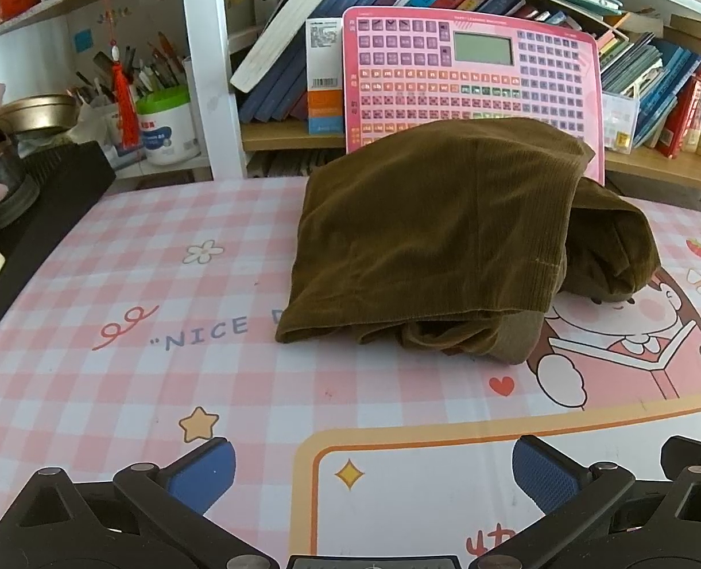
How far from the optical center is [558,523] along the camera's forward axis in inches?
2.48

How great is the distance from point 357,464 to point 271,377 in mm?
83

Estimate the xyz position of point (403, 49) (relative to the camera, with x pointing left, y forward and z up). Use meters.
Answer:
(-0.054, 0.420, 0.261)

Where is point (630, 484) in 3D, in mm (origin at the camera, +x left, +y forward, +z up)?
(-61, 72, -42)

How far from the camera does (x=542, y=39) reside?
0.416 meters

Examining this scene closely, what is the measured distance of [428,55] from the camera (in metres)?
0.422

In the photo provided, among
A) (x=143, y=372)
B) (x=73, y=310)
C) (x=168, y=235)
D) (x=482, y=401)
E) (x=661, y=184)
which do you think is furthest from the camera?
(x=661, y=184)

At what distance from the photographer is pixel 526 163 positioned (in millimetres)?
189

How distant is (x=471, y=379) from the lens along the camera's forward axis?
259 mm

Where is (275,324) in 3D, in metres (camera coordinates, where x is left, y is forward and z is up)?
(0.054, 0.304, -0.028)

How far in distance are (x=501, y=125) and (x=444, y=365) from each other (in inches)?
6.31

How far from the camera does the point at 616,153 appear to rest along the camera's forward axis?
48.8cm

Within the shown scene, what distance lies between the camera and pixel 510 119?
258 mm

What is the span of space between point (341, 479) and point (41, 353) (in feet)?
0.898

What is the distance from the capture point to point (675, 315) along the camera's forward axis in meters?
0.297

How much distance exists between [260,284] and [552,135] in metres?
0.240

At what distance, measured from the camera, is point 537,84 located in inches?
16.90

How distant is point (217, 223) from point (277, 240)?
78mm

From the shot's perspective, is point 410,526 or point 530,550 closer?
point 530,550

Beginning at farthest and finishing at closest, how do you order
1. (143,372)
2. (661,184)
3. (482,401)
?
(661,184) > (143,372) > (482,401)

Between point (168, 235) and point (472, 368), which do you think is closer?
point (472, 368)

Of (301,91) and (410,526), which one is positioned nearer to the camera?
(410,526)

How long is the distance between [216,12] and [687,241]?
58.9 cm
